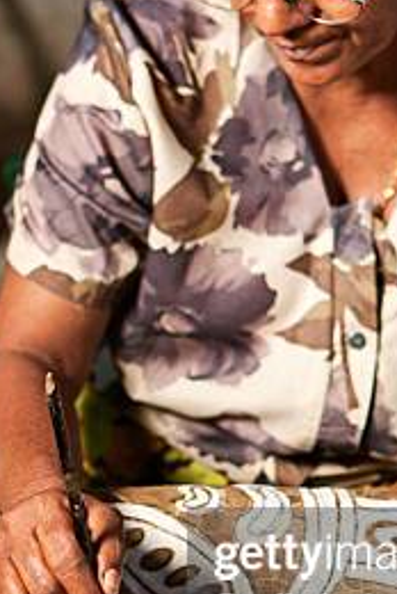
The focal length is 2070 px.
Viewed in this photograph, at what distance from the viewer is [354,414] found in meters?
1.93

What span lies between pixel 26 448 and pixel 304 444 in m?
0.34

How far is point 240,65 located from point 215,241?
16cm

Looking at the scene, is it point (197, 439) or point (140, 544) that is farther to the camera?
point (197, 439)

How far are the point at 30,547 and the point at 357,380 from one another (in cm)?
50

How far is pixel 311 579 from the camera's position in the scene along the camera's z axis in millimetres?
1569

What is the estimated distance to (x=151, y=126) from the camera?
1.84 m

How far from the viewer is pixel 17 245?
189 cm

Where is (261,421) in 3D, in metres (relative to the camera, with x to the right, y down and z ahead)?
(0.06, 0.12, 1.97)

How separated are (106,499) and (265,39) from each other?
0.46 m

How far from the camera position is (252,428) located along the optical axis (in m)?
1.98

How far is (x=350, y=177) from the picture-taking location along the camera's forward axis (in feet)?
6.23

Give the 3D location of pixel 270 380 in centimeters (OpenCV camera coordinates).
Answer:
(7, 8, 193)

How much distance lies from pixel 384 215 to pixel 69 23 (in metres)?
2.12

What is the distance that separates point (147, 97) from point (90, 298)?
19 cm

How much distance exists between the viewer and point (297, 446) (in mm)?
1973

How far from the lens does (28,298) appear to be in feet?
6.17

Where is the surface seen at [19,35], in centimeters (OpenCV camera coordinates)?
(-34, -49, 393)

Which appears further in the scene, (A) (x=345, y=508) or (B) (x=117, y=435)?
(B) (x=117, y=435)

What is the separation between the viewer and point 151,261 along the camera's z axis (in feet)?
6.25
